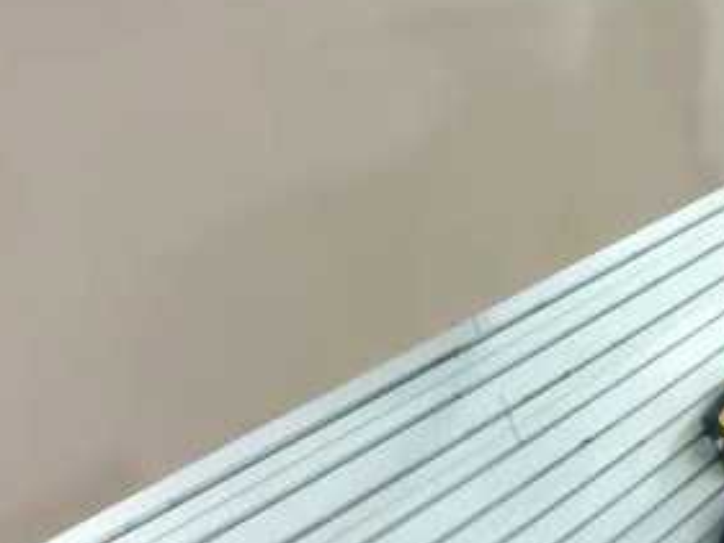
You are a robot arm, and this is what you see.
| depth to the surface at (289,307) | 470 mm |
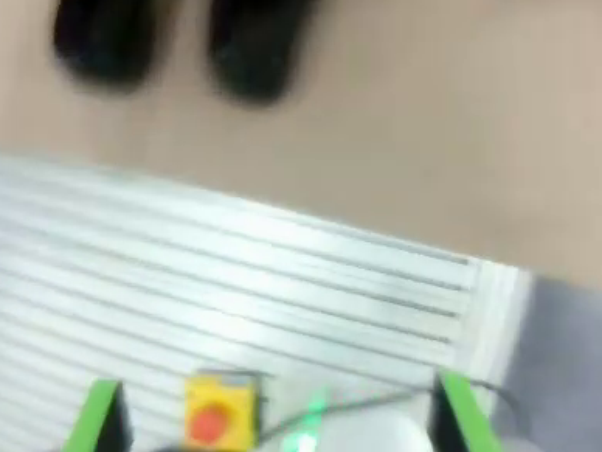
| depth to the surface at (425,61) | 458 mm |
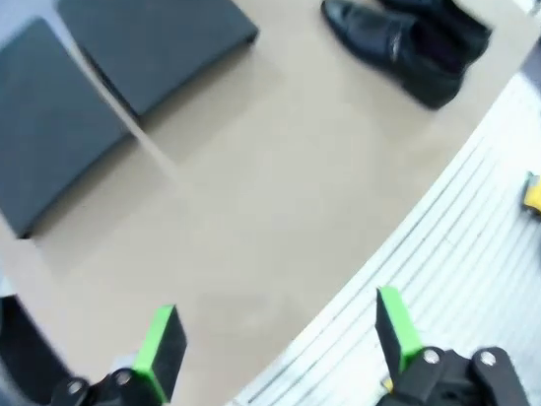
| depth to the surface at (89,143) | 414 mm |
